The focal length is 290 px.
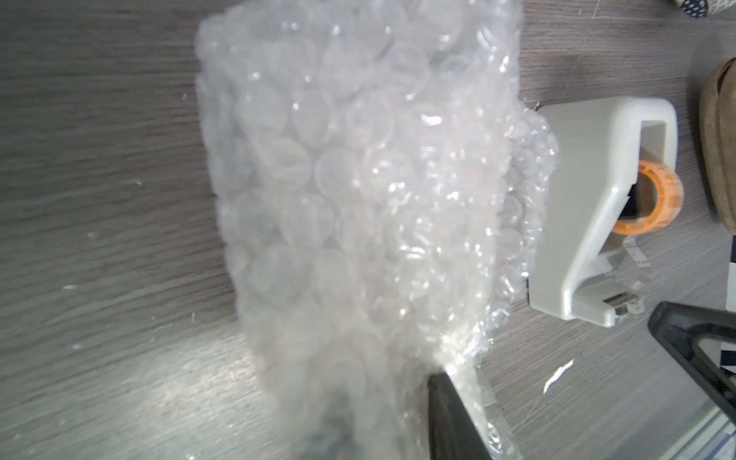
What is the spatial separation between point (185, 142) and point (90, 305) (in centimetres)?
5.9

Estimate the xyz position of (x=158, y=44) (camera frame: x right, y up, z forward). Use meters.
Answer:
(-0.067, 0.056, 0.096)

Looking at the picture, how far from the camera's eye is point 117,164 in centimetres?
9.8

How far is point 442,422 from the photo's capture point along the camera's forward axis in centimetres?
7.2

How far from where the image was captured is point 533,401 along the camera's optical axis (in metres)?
0.194

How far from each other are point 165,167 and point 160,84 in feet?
0.082

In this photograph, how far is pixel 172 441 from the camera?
0.387ft

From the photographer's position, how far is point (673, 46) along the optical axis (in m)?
0.191

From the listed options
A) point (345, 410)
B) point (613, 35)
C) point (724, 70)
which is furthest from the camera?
point (724, 70)

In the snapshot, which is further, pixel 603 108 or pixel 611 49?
pixel 611 49

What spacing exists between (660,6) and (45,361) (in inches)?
14.07

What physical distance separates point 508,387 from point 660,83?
22.5 cm

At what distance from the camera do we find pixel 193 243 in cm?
10.9

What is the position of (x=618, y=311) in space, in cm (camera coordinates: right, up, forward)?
(12.8, -3.9, 14.1)

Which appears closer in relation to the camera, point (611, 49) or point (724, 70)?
point (611, 49)

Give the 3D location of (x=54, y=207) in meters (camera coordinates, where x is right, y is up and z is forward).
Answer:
(-0.096, 0.006, 0.095)

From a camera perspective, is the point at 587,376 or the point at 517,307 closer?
the point at 517,307

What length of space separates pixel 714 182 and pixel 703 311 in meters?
0.216

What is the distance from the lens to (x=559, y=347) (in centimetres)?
19.5

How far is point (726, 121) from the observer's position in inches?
7.55

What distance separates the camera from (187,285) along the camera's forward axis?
111 millimetres

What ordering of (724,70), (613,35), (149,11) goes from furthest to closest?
(724,70)
(613,35)
(149,11)

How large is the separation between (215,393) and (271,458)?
4.0 cm
